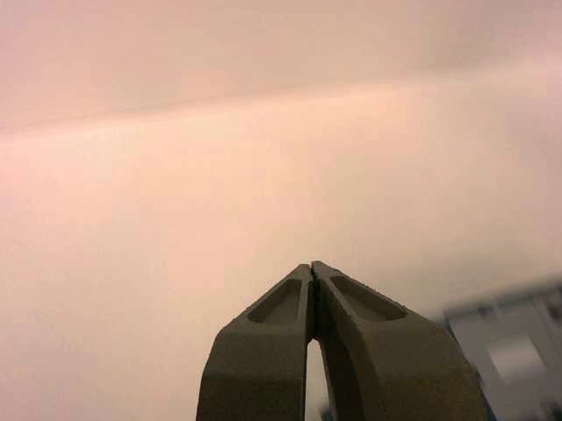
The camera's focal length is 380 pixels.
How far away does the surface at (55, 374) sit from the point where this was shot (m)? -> The surface at (55, 374) lies at roughly 0.410 m from the camera.
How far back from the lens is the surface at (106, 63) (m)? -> The distance from the camera to the surface at (106, 63) comes out to 0.559 m.
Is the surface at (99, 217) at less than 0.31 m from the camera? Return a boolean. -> false
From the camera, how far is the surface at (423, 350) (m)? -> The distance from the camera to the surface at (423, 350) comes out to 0.074 m.
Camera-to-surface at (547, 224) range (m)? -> Along the camera's viewing axis, the surface at (547, 224) is 0.550 m out.
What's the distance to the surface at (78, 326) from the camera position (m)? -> The surface at (78, 326) appears at a camera distance of 0.439 m.
